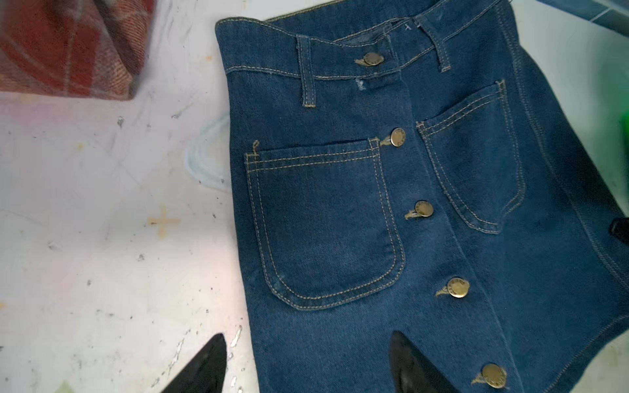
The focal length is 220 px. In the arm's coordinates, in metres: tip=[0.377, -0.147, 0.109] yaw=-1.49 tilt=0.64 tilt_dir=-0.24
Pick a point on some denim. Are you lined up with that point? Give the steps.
Denim: at (346, 269)
Going straight down, the gripper lands at: (279, 292)
Error right in the picture ≈ 0.060 m
Error up in the picture ≈ 0.016 m
Picture right, in the arm's axes = (cos(yaw), sin(yaw)) = (cos(-1.49), sin(-1.49)) = (0.081, -0.997)
Picture up, in the arm's axes = (-sin(yaw), cos(yaw)) = (0.997, 0.081)
Move = error right × picture right + error up × picture up = 0.060 × (0.081, -0.997) + 0.016 × (0.997, 0.081) = (0.021, -0.059) m
Goal = tip + move = (0.377, -0.147) + (0.021, -0.059) = (0.398, -0.206) m
Length of the move = √(0.021² + (-0.059)²) = 0.063 m
Lined up (within 0.02 m)? 0.063 ≥ 0.02, so no
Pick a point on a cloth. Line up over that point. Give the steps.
Cloth: at (73, 45)
Going straight down, the gripper lands at: (279, 292)
Error right in the picture ≈ -0.137 m
Error up in the picture ≈ 0.156 m
Picture right, in the arm's axes = (cos(yaw), sin(yaw)) = (cos(-1.49), sin(-1.49)) = (0.081, -0.997)
Picture up, in the arm's axes = (-sin(yaw), cos(yaw)) = (0.997, 0.081)
Move = error right × picture right + error up × picture up = -0.137 × (0.081, -0.997) + 0.156 × (0.997, 0.081) = (0.144, 0.149) m
Goal = tip + move = (0.377, -0.147) + (0.144, 0.149) = (0.521, 0.002) m
Length of the move = √(0.144² + 0.149²) = 0.207 m
Lined up already (within 0.02 m)? 0.207 ≥ 0.02, so no
